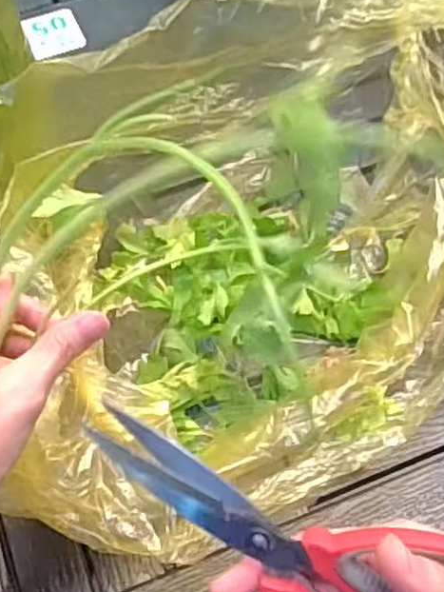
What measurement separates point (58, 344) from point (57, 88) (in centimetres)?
18.4

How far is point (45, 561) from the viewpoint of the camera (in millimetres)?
397

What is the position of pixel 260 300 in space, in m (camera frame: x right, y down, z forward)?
(0.021, 0.004, 0.390)

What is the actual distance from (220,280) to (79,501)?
0.643 feet

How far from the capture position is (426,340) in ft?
1.434

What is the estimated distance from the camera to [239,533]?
0.254m

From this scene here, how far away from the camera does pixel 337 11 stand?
449 mm

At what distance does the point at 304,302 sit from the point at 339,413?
0.319 feet

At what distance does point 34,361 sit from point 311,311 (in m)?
0.219

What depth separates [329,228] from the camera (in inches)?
21.08

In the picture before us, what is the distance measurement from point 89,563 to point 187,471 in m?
0.186

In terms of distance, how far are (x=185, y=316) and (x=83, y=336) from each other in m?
0.136

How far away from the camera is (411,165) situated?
51.4cm

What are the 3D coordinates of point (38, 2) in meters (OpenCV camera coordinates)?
(-0.181, -0.285, 0.719)

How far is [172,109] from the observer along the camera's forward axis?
48.3 cm

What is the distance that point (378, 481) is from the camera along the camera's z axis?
430 millimetres

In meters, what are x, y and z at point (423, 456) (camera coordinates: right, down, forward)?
(0.127, 0.102, 0.439)

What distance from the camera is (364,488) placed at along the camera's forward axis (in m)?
0.427
